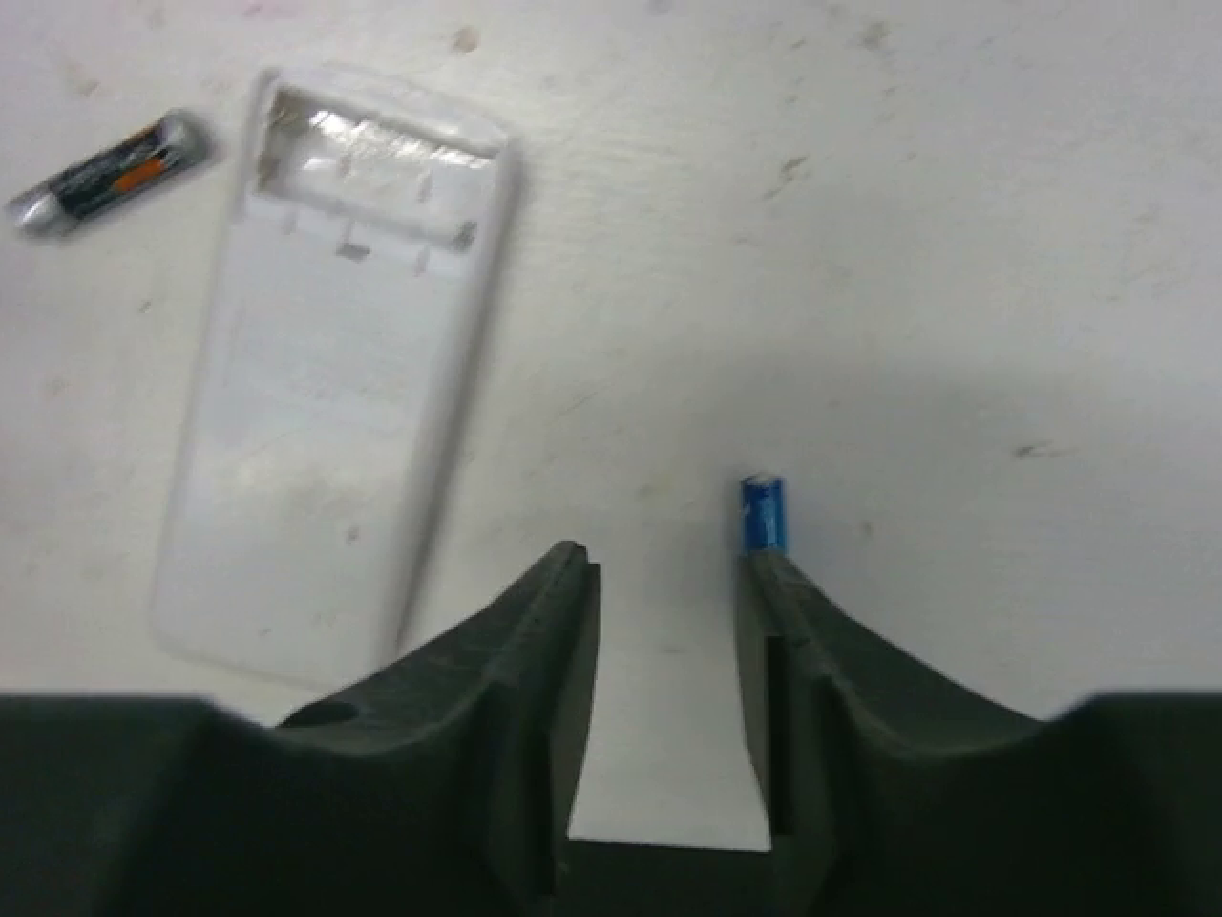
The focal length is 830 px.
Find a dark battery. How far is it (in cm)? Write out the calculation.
Pixel: (167, 148)
Opposite edges: (19, 228), (203, 127)
Apparent span = √((203 - 19)² + (228 - 127)²) = 210 px
True span ≈ 4.4 cm
Distance from the camera = focal length × true span / apparent span = 830 × 4.4 / 210 = 17.4 cm
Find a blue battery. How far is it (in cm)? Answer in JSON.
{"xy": [762, 486], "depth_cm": 19.8}
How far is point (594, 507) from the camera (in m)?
0.202
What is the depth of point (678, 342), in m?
0.196
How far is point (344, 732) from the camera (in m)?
0.066
